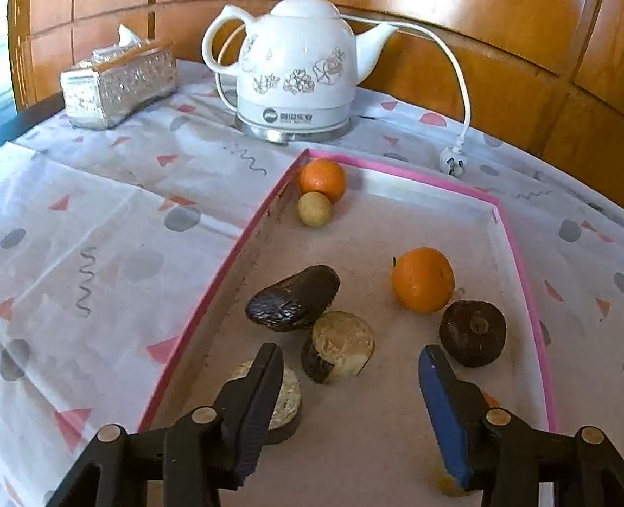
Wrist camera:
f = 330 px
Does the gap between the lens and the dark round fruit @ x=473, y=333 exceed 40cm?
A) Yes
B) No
B) No
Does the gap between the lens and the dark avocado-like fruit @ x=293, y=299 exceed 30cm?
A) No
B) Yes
A) No
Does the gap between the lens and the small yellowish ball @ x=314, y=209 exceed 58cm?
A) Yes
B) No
B) No
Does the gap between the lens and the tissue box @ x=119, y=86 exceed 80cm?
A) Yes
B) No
B) No
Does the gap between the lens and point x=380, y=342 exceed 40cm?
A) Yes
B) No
B) No
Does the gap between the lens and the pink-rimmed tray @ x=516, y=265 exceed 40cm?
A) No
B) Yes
A) No
